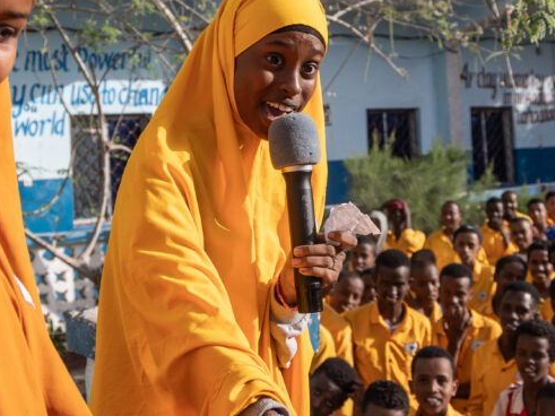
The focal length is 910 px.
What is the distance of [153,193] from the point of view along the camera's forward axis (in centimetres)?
222

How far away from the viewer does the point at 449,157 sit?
36.2ft

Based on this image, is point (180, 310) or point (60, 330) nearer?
point (180, 310)

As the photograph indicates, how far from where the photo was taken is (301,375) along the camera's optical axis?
259cm

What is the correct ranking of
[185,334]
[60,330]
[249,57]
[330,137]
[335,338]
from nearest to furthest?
1. [185,334]
2. [249,57]
3. [335,338]
4. [60,330]
5. [330,137]

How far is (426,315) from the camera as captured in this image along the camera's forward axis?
611cm

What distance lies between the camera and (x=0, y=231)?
1674 mm

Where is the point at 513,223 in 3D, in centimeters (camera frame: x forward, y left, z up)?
(845, -217, -13)

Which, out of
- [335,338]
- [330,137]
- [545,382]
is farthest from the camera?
[330,137]

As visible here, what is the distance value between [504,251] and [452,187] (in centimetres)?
185

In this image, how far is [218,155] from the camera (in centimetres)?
245

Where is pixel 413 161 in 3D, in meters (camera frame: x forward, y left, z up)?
(11.01, -1.64, 0.57)

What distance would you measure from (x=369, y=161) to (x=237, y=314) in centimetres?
815

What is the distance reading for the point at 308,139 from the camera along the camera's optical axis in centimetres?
230

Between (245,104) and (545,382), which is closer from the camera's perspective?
(245,104)

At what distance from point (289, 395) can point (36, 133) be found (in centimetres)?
709

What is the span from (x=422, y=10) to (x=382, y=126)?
5.47 m

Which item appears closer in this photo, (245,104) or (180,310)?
(180,310)

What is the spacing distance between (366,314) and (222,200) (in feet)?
11.6

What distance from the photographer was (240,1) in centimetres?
252

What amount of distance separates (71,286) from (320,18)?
243 inches

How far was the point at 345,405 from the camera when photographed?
5.02 metres

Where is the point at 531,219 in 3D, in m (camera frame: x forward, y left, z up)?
(9.43, -2.61, -0.11)
